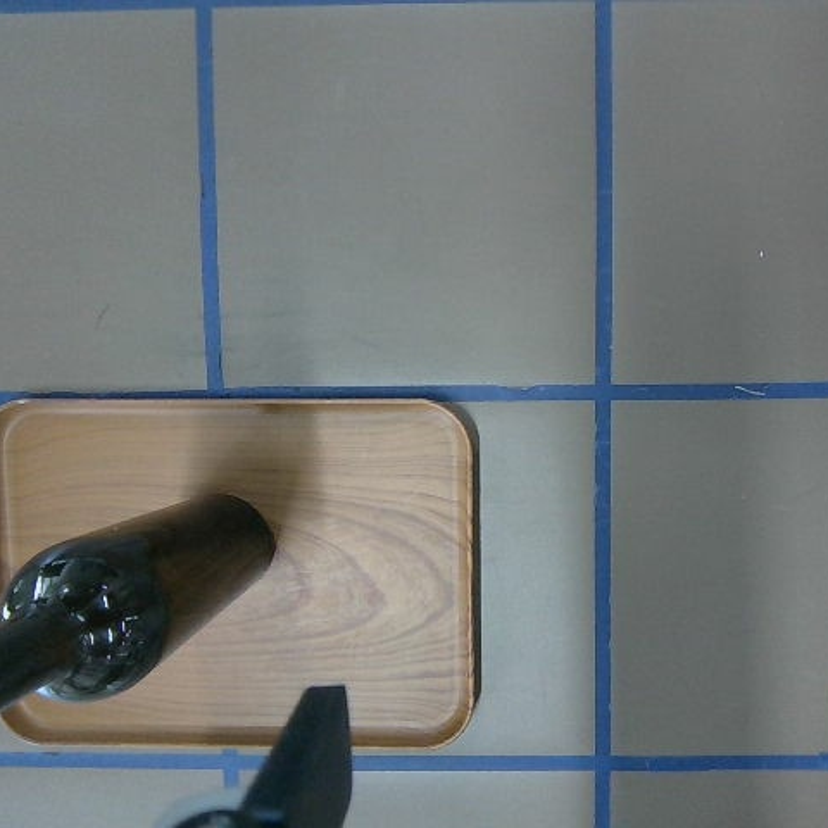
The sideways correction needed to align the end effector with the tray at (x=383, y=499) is 105 millimetres left.
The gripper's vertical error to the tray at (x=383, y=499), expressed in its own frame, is 34 millimetres down.
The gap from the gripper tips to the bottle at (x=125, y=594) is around 269 millimetres.
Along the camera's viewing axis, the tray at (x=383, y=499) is 507 millimetres out.
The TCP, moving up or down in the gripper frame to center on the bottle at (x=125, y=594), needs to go 42 millimetres down.
